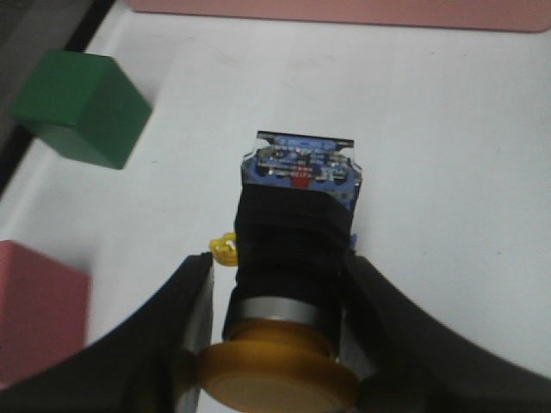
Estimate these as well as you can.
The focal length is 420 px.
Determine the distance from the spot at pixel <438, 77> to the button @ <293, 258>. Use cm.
19.4
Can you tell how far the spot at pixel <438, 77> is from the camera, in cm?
25.5
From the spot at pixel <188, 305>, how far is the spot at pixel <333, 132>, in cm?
17.9
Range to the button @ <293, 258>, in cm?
10.7
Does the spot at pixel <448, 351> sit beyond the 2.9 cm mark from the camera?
yes
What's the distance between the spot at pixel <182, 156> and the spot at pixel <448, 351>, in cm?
22.0
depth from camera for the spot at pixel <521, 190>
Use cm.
21.3
